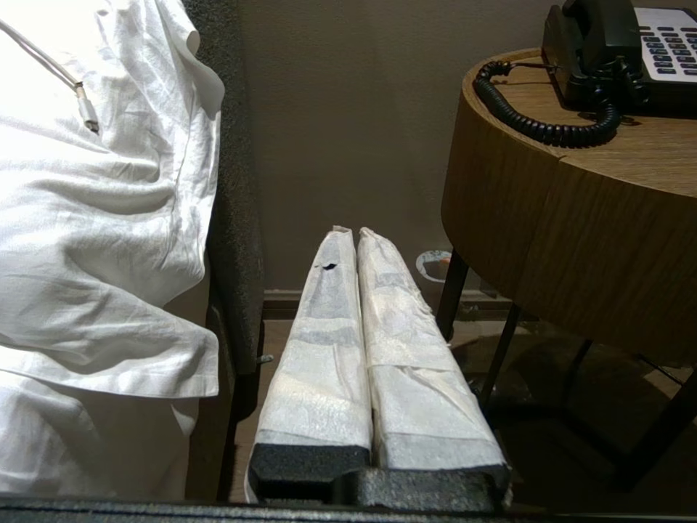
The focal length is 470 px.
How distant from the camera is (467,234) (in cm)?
52.8

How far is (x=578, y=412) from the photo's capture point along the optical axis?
91.8cm

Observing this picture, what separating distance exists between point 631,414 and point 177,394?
907 mm

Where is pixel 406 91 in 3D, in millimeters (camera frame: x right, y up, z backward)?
(92, 269, -762)

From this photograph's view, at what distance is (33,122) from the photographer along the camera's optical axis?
0.318 meters

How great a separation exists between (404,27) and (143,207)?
503 millimetres

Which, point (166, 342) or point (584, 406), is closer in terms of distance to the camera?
point (166, 342)

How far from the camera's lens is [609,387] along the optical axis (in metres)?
0.964

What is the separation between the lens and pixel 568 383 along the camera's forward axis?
0.929 meters

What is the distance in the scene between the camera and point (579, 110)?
48.1 centimetres

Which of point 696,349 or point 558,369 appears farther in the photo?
point 558,369

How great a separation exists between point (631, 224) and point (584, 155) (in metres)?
0.070

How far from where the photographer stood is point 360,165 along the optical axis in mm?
852

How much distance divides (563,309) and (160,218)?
37.1 cm

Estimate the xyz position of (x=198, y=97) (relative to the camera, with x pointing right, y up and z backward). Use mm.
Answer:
(-140, 153, -432)

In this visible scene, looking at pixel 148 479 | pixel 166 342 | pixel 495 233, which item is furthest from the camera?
pixel 495 233

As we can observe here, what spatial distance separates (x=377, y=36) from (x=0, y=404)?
2.148ft

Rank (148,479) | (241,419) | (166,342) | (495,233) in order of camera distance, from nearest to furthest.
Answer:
(166,342)
(148,479)
(495,233)
(241,419)

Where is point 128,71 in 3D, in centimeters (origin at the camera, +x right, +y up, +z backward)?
(-19.1, 16.6, -39.8)

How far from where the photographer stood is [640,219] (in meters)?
0.377

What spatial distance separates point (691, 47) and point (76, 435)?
64.4cm

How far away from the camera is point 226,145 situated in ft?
1.782

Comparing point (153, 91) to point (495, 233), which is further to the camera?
point (495, 233)
